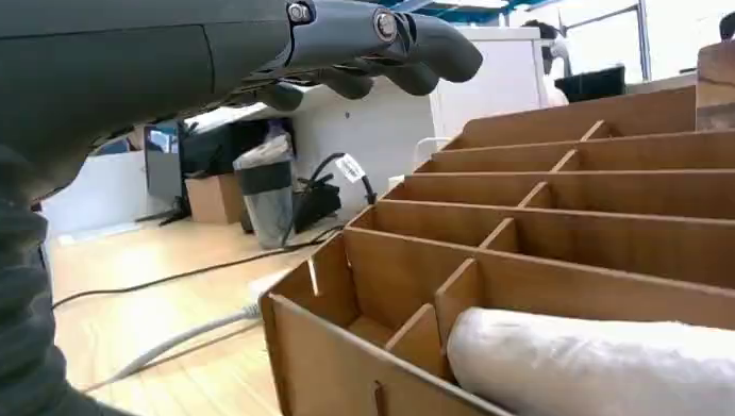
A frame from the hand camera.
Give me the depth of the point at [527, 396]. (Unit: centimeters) 12.4 cm
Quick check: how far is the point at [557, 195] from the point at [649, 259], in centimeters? 5.3 cm
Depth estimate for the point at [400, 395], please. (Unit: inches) 5.4 in
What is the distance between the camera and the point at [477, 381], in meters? 0.141 m
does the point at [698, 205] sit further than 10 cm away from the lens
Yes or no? yes
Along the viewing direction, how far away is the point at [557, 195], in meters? 0.190 m
